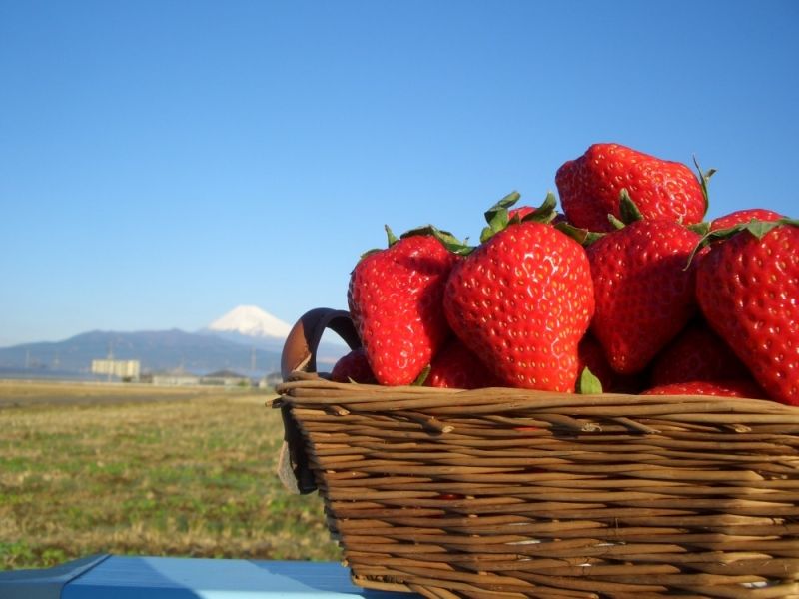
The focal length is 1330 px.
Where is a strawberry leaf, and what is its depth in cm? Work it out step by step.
Pixel: (704, 182)
Edge pixels: (695, 156), (706, 213)
Size in pixels = √((706 - 695)² + (213 - 156)²) = 58 px
True size ≈ 1.9 cm
Distance from the camera = focal length × true size / size in pixels = 1330 × 1.9 / 58 = 43.6 cm
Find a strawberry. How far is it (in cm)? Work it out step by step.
Pixel: (524, 302)
Edge pixels: (504, 215), (534, 388)
Size in pixels = √((534 - 504)² + (388 - 215)²) = 176 px
True size ≈ 4.9 cm
Distance from the camera = focal length × true size / size in pixels = 1330 × 4.9 / 176 = 37.0 cm
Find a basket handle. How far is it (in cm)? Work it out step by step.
Pixel: (306, 363)
Edge pixels: (288, 489), (322, 307)
Size in pixels = √((322 - 288)² + (489 - 307)²) = 185 px
True size ≈ 5.7 cm
Distance from the camera = focal length × true size / size in pixels = 1330 × 5.7 / 185 = 41.0 cm
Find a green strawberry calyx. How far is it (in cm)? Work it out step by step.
Pixel: (418, 231)
Edge pixels: (361, 255), (464, 242)
Size in pixels = √((464 - 361)² + (255 - 242)²) = 104 px
True size ≈ 3.2 cm
Distance from the camera = focal length × true size / size in pixels = 1330 × 3.2 / 104 = 40.9 cm
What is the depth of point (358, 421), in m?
0.364
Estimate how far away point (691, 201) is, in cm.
43.0
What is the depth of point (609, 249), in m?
0.385
